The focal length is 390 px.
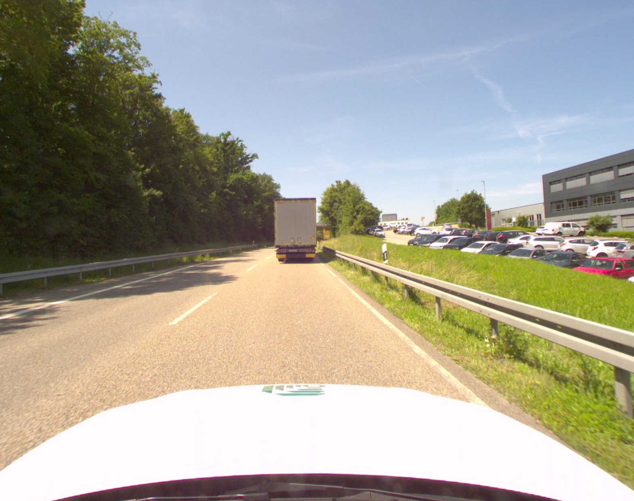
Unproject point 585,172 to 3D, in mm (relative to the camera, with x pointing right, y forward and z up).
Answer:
(40845, 63017, 11937)

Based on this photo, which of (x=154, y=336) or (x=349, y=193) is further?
(x=349, y=193)

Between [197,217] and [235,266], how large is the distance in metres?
23.6

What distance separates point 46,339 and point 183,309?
282cm

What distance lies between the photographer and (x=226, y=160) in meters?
64.8

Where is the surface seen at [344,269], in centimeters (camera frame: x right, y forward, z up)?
(117, 1856, -84)

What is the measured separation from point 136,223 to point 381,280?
871 inches

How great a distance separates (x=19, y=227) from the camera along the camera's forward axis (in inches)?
756

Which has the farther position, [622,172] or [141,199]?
[622,172]

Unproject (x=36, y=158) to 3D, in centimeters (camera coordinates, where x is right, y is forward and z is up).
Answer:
(-1483, 1928, 478)

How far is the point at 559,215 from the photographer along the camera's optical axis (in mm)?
68926

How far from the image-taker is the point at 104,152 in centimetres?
2170

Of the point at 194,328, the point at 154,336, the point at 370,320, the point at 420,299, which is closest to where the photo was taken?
the point at 154,336

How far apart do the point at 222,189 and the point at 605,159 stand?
182 feet

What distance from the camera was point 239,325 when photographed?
683 cm

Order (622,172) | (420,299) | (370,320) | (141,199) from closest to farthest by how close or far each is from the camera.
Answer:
1. (370,320)
2. (420,299)
3. (141,199)
4. (622,172)

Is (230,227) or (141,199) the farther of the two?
(230,227)

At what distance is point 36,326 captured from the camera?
6.94 meters

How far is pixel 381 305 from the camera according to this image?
8.85 meters

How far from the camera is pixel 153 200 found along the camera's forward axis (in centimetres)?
3206

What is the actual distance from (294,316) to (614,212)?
65.8m

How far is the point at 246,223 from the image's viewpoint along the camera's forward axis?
7683cm

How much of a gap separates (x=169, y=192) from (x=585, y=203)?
2816 inches
